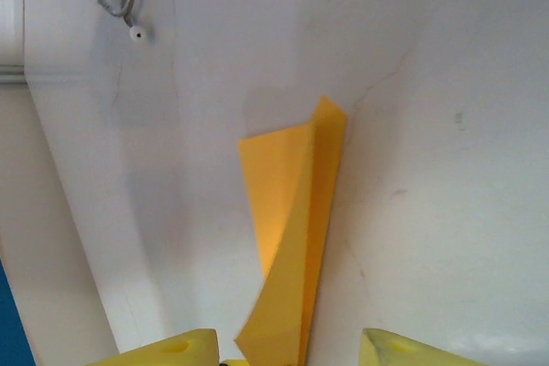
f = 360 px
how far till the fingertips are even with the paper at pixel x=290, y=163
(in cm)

About 11.0 cm.

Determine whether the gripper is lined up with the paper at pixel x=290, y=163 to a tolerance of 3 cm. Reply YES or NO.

YES.

